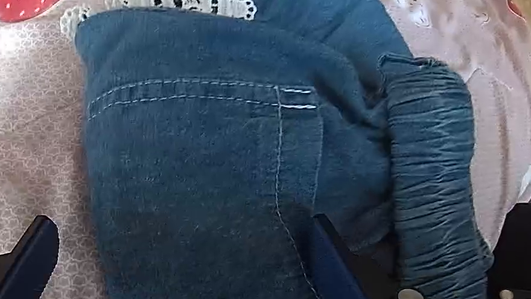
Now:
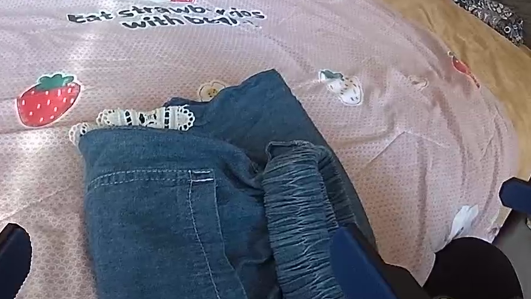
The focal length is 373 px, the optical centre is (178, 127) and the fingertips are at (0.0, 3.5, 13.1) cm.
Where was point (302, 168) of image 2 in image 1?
[454, 106]
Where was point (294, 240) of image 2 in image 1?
[431, 221]
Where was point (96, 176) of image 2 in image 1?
[107, 87]
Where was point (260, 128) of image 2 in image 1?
[344, 34]
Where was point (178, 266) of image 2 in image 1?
[263, 265]
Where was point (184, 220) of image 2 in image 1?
[264, 180]
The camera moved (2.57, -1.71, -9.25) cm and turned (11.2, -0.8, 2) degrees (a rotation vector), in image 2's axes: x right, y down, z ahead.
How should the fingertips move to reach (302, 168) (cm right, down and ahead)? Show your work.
Match in image 1: (454, 106)
Lens distortion: too large to triangulate
Depth by eye ≈ 19.5 cm
Right of the camera ≈ 6.8 cm
Down from the camera ≈ 2.2 cm
From the fingertips = (right, down, depth) − fingertips = (6.8, 2.2, 19.5) − (0.0, 3.5, 13.1) = (6.8, -1.3, 6.4) cm
Would the fingertips close on that exact spot? no
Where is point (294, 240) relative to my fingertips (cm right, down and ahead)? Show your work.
Match in image 1: (431, 221)
Lens distortion: too large to triangulate
Depth by eye ≈ 18.3 cm
Right of the camera ≈ 6.1 cm
Down from the camera ≈ 5.9 cm
From the fingertips = (right, down, depth) − fingertips = (6.1, 5.9, 18.3) − (0.0, 3.5, 13.1) = (6.1, 2.4, 5.2) cm
Would the fingertips close on that exact spot? no
